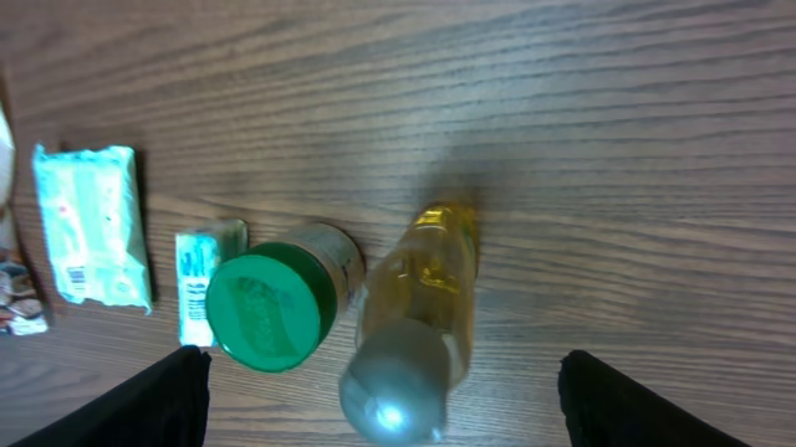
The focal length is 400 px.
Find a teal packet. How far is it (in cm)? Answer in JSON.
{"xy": [87, 188], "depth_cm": 28.2}
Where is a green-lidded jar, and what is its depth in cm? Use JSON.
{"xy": [282, 289], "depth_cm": 20.1}
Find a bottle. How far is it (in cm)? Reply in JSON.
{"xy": [411, 361], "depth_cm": 11.1}
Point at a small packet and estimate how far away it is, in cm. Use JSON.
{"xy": [208, 243], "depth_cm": 24.7}
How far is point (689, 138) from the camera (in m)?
0.22
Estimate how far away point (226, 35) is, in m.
0.27
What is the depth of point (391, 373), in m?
0.11
